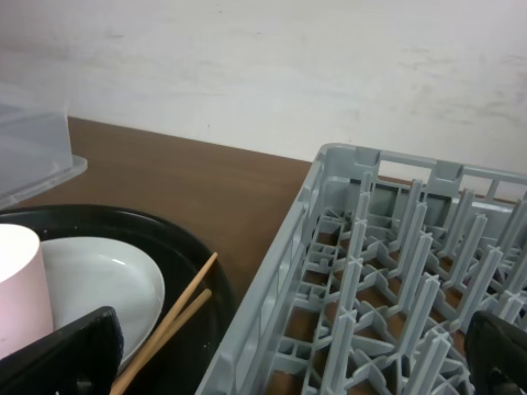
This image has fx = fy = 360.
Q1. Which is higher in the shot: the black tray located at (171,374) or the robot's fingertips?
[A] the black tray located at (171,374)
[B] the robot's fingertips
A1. B

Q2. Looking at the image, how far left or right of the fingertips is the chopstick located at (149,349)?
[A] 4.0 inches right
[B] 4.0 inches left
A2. B

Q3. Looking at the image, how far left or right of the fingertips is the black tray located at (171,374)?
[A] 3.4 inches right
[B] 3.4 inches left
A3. B

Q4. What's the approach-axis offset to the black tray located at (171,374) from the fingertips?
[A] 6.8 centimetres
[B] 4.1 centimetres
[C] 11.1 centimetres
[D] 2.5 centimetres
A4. C

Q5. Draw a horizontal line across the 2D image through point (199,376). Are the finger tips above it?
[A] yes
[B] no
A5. A

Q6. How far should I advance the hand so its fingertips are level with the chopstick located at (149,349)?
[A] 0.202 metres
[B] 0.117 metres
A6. B

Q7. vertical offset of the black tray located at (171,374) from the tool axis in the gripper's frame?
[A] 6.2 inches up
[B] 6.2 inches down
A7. B

